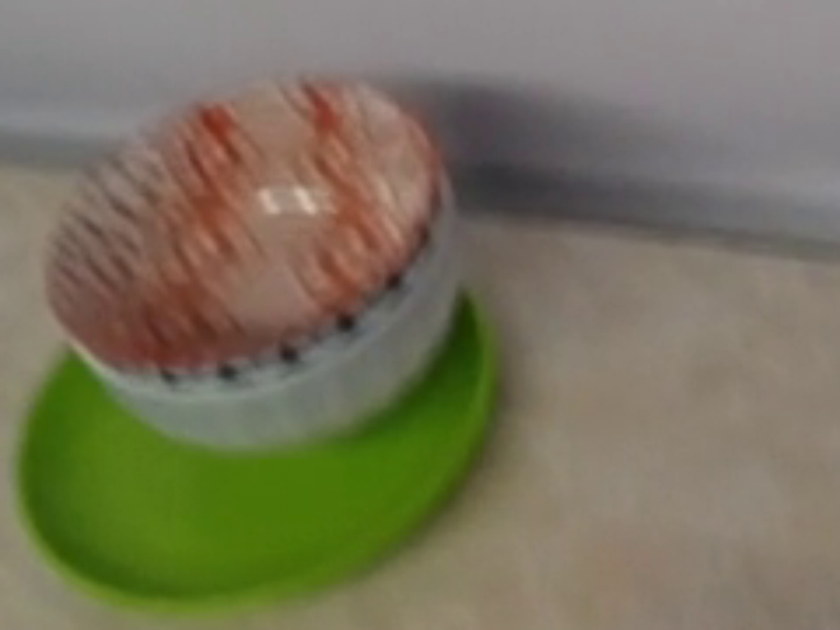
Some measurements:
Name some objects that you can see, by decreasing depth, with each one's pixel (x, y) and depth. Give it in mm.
1. red and white bowl: [274, 264]; 546 mm
2. green plate: [134, 516]; 526 mm

